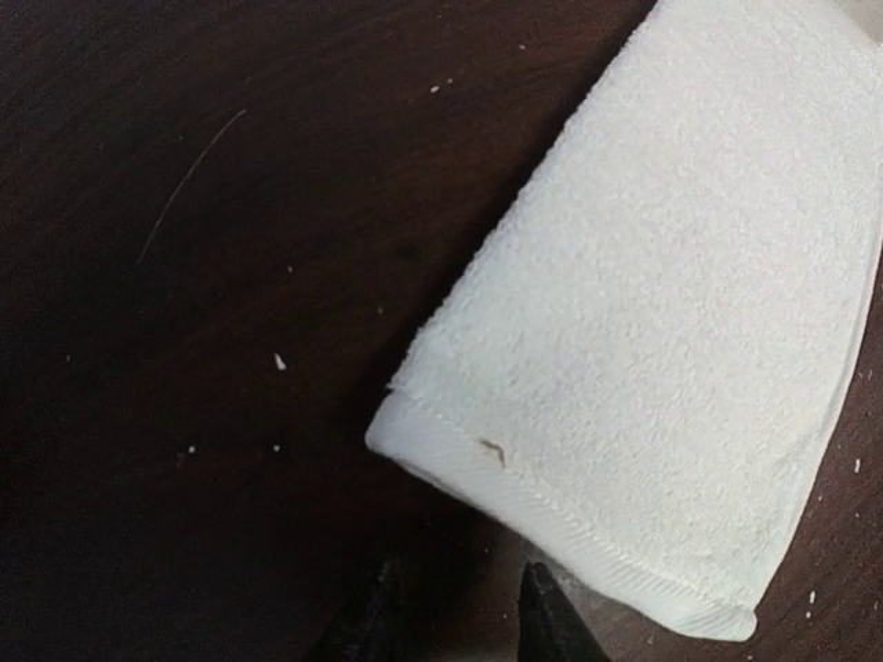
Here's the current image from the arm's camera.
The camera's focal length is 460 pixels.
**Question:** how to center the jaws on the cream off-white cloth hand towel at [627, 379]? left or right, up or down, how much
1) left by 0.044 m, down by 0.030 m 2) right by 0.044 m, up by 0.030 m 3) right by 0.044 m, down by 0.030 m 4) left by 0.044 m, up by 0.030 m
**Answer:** 2) right by 0.044 m, up by 0.030 m

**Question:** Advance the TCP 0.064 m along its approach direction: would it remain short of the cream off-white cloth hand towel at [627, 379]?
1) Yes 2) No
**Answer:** 2) No

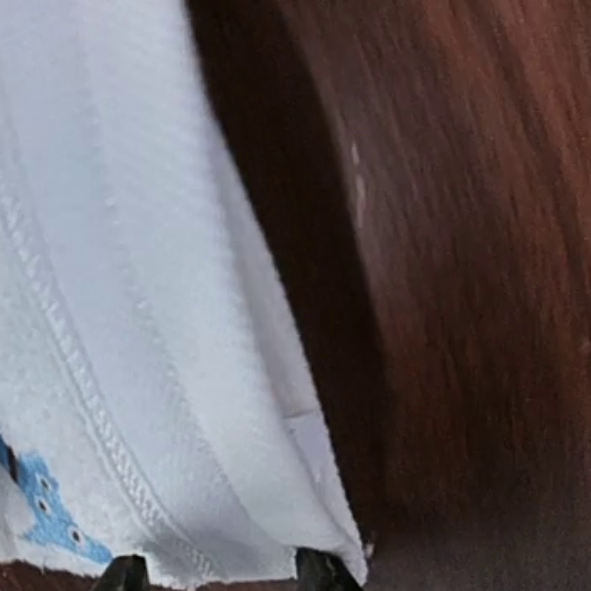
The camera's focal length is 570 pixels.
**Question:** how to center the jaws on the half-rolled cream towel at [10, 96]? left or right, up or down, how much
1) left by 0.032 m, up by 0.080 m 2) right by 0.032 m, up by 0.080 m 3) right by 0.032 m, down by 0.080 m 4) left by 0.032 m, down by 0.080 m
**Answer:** 1) left by 0.032 m, up by 0.080 m

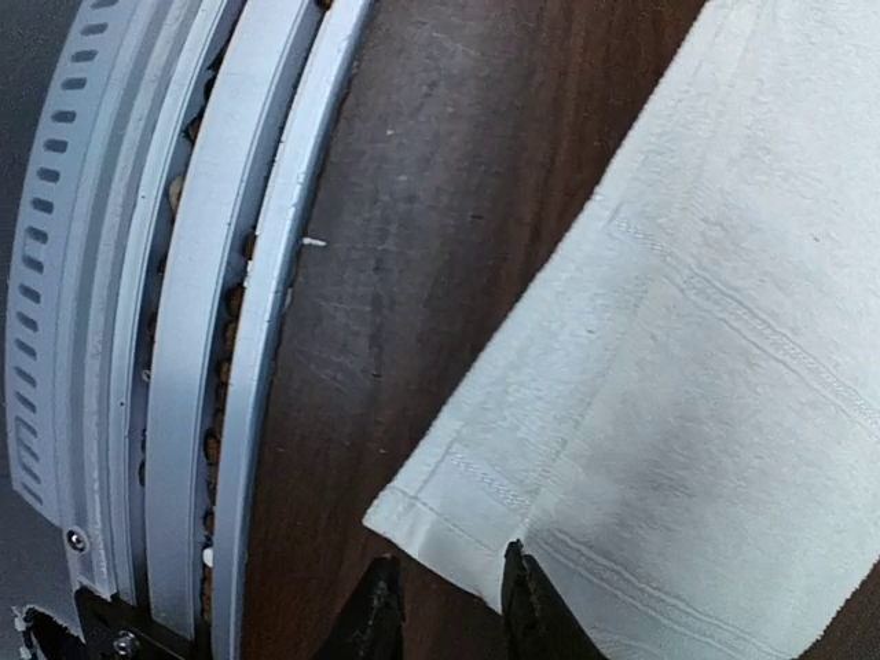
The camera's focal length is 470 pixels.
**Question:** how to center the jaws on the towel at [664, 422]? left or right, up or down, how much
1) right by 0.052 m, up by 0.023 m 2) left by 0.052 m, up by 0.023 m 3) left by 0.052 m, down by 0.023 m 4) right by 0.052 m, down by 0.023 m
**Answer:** 1) right by 0.052 m, up by 0.023 m

